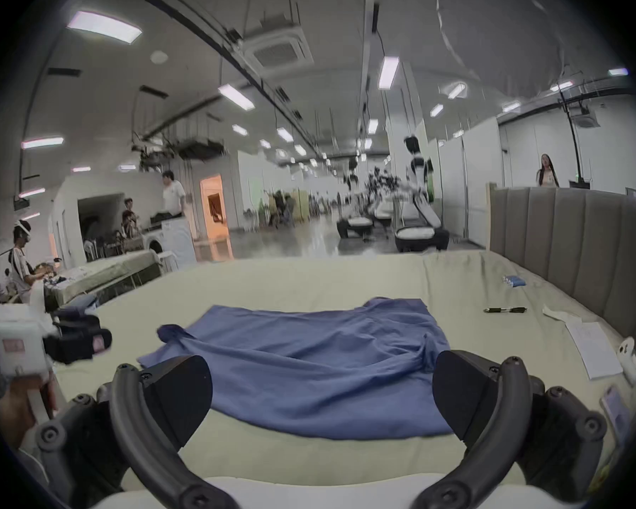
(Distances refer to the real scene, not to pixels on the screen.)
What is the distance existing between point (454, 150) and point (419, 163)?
60.50 inches

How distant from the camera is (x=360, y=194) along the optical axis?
3786 mm

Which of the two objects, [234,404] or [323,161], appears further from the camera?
[323,161]

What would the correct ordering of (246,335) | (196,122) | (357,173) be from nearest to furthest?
1. (246,335)
2. (357,173)
3. (196,122)

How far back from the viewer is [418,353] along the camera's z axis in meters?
0.295

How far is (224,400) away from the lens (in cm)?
25.0

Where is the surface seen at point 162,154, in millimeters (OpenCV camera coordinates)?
(-5506, -3605, 5181)

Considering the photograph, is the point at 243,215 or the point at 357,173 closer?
the point at 357,173

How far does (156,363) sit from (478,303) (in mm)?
834

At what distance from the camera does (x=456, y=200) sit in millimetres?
2954

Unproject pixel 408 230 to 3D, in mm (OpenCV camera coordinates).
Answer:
(1150, -307, 2405)

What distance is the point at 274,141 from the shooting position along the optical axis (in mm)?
7147

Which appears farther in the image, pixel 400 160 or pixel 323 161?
pixel 323 161

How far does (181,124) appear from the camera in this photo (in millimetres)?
5450

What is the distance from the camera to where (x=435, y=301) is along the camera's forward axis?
49.8cm

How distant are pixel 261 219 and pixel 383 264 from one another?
7.153 metres

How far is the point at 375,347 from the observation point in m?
0.348

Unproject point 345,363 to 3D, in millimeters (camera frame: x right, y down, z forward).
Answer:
(50, 195, 326)

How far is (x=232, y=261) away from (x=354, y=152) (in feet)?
25.207

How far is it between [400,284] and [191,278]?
3.339ft

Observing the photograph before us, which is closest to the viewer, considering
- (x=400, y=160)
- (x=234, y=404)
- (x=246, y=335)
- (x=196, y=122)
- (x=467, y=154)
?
(x=234, y=404)

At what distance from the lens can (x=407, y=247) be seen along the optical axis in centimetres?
236.1

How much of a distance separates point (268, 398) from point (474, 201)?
11.237ft
